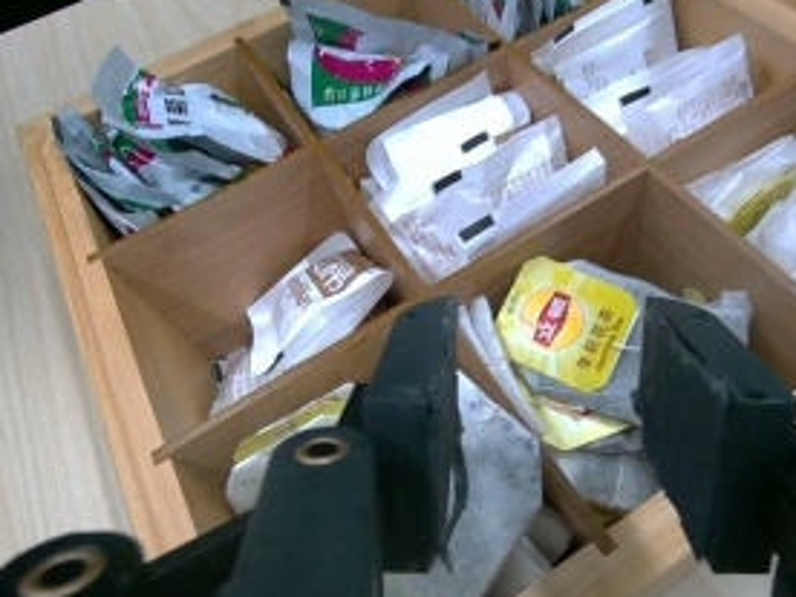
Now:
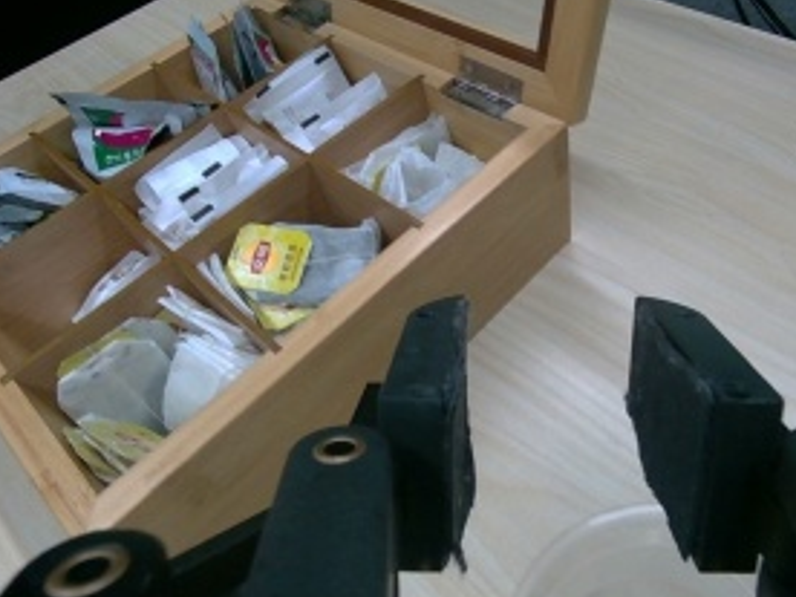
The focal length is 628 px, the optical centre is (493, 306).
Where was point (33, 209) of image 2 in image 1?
[229, 163]
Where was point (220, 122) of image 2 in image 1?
[496, 71]
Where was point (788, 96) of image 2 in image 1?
out of view
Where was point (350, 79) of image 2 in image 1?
[680, 34]
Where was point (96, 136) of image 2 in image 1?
[317, 57]
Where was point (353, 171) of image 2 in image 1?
[699, 194]
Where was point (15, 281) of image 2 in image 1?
[189, 257]
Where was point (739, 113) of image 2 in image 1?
out of view
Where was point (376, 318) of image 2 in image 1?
hidden
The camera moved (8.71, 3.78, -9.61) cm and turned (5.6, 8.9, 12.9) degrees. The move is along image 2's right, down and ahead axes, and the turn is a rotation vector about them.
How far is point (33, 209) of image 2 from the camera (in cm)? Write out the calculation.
In image 1: (229, 163)
Lens distortion: small
With the camera's turn undone = (229, 163) rotated by (-5.6, -8.9, -12.9) degrees = (89, 295)
Shift in y = 295 − 209 = 86 px
Pixels from centre = 295 − 306 = -11 px
Depth = (focal length × move down − pixels from centre × move ahead) / shift = (628 × 3.78 − (-11) × (-9.61)) / 86 = (2373.84 − 105.71) / 86 = 2268.13 / 86 = 26.4 cm
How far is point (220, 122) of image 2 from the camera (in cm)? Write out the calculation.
In image 1: (496, 71)
Lens distortion: small
With the camera's turn undone = (496, 71) rotated by (-5.6, -8.9, -12.9) degrees = (355, 151)
Shift in x = 355 − 220 = 135 px
Pixels from centre = 355 − 493 = -138 px
Depth = (focal length × move right − pixels from centre × move ahead) / shift = (628 × 8.71 − (-138) × (-9.61)) / 135 = (5469.88 − 1326.18) / 135 = 4143.7 / 135 = 30.7 cm
